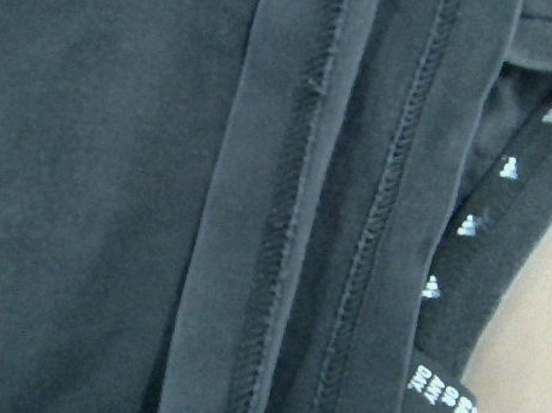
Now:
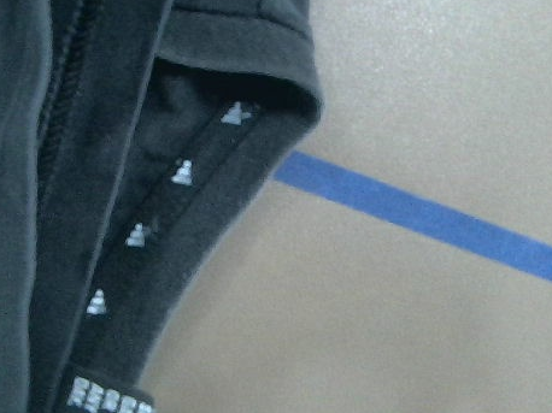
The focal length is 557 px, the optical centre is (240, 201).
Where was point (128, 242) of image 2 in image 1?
[459, 232]
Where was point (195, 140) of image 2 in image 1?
[516, 138]
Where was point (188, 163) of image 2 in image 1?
[513, 159]
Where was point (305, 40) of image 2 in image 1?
out of view
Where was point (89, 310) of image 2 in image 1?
[425, 294]
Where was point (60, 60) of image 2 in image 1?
[421, 60]
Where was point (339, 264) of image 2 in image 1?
out of view
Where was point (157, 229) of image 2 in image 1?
[487, 220]
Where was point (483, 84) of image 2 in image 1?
out of view
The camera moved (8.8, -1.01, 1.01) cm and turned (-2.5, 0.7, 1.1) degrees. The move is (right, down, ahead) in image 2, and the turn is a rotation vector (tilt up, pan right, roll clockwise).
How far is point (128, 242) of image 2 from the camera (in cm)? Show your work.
In image 1: (459, 232)
Lens distortion: small
With the camera's turn undone = (459, 232) rotated by (2.5, -0.7, -1.1) degrees = (451, 203)
Parallax in x = 451 - 128 = 323 px
Pixels from centre = 451 - 240 = 211 px
Depth = (focal length * move right - pixels from centre * move ahead) / parallax = (557 * 8.8 - 211 * 1.01) / 323 = (4901.6 - 213.11) / 323 = 4688.49 / 323 = 14.5 cm
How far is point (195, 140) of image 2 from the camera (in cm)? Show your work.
In image 1: (516, 138)
Lens distortion: small
With the camera's turn undone = (516, 138) rotated by (2.5, -0.7, -1.1) degrees = (508, 108)
Parallax in x = 508 - 195 = 313 px
Pixels from centre = 508 - 240 = 268 px
Depth = (focal length * move right - pixels from centre * move ahead) / parallax = (557 * 8.8 - 268 * 1.01) / 313 = (4901.6 - 270.68) / 313 = 4630.92 / 313 = 14.8 cm
